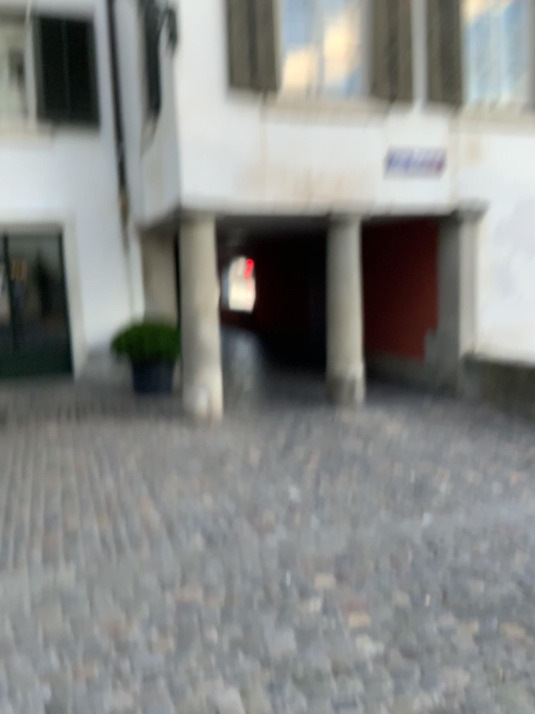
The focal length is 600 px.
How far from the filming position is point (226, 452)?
182 inches

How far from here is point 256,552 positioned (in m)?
2.98

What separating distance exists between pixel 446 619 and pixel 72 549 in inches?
71.1

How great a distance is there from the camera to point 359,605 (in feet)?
8.28

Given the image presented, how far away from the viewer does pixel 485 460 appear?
4496 mm

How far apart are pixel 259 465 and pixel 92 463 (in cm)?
120

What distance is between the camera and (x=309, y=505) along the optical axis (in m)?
3.61

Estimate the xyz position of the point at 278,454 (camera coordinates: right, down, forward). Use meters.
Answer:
(0.09, 0.81, 4.59)

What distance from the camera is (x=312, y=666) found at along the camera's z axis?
214 cm

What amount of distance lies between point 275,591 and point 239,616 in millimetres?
243

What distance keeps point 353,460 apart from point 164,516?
1634mm

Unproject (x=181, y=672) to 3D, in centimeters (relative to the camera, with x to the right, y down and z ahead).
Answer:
(-30, 113, 210)

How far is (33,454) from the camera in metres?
4.47

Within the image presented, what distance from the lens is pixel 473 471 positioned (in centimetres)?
425

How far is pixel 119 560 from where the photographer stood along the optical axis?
9.53ft

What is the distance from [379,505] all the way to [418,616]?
3.88 feet

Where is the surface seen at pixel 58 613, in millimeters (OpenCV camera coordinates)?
(-845, 1074, 2436)
